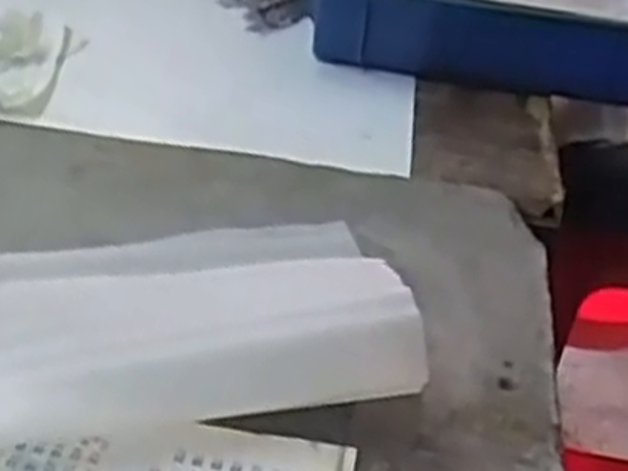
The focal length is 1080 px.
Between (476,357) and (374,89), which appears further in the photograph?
(374,89)

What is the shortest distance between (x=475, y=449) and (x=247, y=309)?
0.124 meters

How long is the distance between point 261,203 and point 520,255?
0.530 feet

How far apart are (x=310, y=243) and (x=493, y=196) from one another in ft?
0.429

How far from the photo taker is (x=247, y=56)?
91.3 cm

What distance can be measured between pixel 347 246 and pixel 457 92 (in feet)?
0.785

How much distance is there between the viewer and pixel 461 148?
762mm

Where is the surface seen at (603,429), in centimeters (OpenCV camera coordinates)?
(38.2, 25.7, 152.8)

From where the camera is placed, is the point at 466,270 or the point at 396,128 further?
the point at 396,128

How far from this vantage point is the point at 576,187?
908mm

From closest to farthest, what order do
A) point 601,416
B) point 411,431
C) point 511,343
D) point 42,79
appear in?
point 411,431, point 511,343, point 42,79, point 601,416

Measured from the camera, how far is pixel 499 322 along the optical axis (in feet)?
1.971

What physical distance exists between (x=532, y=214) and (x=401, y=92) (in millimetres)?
179

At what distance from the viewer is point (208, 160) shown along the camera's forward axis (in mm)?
720

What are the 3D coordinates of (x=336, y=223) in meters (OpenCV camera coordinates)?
(0.013, -0.008, 0.661)

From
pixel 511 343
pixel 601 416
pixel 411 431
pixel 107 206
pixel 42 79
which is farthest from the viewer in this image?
pixel 601 416

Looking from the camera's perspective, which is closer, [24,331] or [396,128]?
[24,331]

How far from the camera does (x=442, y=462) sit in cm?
51.1

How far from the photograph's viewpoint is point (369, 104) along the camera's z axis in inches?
32.82

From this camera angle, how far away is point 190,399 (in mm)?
511

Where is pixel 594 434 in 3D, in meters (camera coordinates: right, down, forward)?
(0.367, 0.261, 1.517)

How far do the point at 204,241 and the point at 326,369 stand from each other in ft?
0.483

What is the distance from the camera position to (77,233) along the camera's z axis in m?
0.668
